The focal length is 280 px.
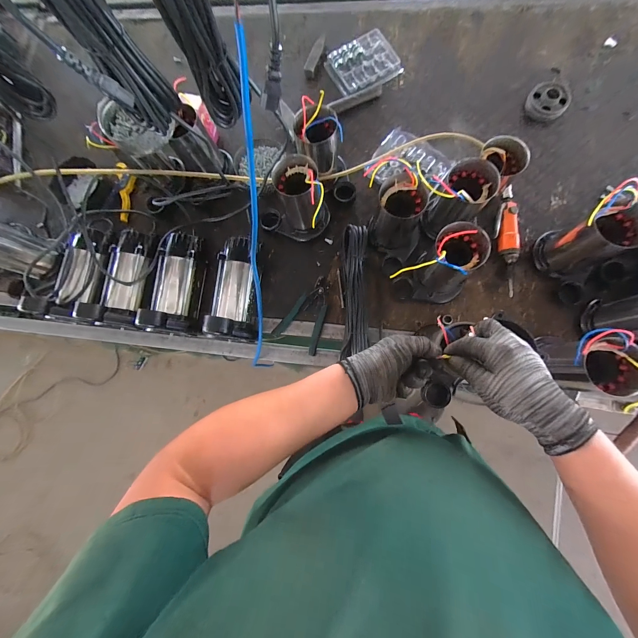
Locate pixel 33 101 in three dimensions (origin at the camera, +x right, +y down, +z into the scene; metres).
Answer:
(-0.453, -0.346, 0.449)

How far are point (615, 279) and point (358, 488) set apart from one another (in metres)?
0.754

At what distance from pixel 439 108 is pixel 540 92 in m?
0.235

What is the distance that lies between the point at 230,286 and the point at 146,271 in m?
0.224

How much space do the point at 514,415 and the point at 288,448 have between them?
26.8cm

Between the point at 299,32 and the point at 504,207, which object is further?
the point at 299,32

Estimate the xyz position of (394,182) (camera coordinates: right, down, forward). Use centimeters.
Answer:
(14.7, -26.4, 54.9)

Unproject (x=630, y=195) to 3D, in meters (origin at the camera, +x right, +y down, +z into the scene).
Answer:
(0.537, -0.213, 0.487)

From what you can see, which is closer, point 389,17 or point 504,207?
point 504,207

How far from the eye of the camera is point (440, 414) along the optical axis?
4.308ft

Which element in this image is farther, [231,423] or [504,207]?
[504,207]

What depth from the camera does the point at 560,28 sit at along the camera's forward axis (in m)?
0.749

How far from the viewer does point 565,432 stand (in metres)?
0.296

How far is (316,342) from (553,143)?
2.501ft

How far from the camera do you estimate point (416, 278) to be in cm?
63.9

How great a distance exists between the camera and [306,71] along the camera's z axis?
776 millimetres

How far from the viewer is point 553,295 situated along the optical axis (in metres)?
0.627

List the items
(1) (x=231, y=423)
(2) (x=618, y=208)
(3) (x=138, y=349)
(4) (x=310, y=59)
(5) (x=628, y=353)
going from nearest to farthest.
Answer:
(1) (x=231, y=423), (5) (x=628, y=353), (2) (x=618, y=208), (4) (x=310, y=59), (3) (x=138, y=349)

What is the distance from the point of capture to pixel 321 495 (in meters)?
0.287

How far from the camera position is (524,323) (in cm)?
63.8

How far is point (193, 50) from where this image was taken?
0.342 meters

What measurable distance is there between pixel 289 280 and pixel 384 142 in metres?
0.409

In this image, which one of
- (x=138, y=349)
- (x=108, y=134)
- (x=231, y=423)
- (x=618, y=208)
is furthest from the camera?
(x=138, y=349)
